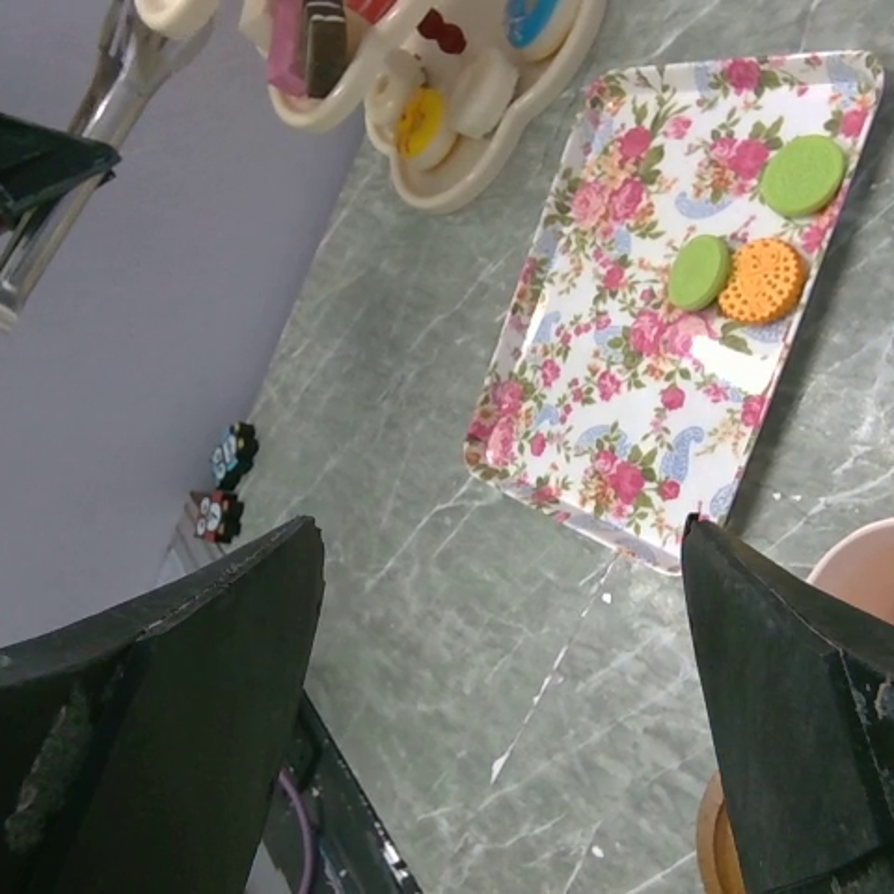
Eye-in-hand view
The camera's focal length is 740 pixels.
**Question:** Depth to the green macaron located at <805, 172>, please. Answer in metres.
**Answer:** Depth: 0.393 metres.

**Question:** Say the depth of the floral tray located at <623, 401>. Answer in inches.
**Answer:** The depth is 18.0 inches.

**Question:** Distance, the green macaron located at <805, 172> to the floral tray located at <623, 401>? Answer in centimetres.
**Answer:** Around 16.4 centimetres, point to point.

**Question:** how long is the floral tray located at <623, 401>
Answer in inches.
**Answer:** 11.7 inches, roughly.

